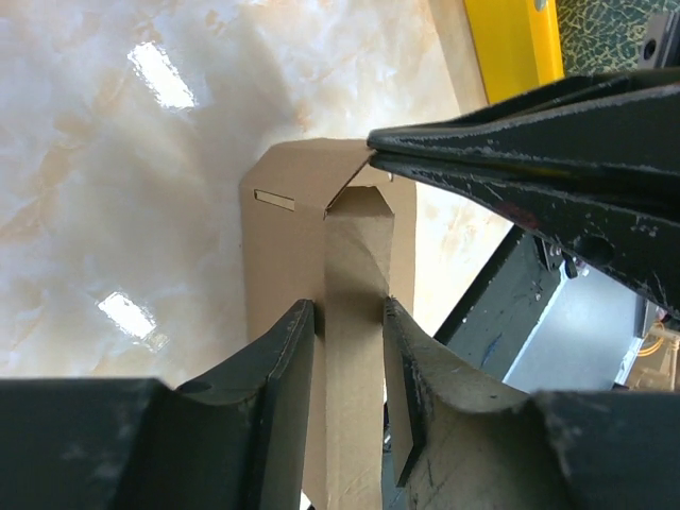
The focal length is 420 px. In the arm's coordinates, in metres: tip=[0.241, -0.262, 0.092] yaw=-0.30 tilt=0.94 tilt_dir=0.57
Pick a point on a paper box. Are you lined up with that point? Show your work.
Paper box: pixel (282, 255)
Where the gripper would land if it went straight down: (348, 309)
Offset right in the picture: about -0.007 m
Offset up in the picture: about 0.016 m
Picture right, in the arm's axes = (cos(yaw), sin(yaw)) = (cos(-0.30), sin(-0.30)) = (0.955, -0.296)
Picture up, in the arm's axes = (-sin(yaw), cos(yaw)) = (0.296, 0.955)
Move = offset right * picture right + offset up * picture up = -0.007 * (0.955, -0.296) + 0.016 * (0.296, 0.955) = (-0.002, 0.017) m
Goal = tip + move = (0.241, -0.262) + (-0.002, 0.017) = (0.239, -0.245) m
Length of the move = sqrt((-0.002)^2 + 0.017^2) = 0.017 m
Lined up (within 0.02 m)? 0.017 < 0.02, so yes
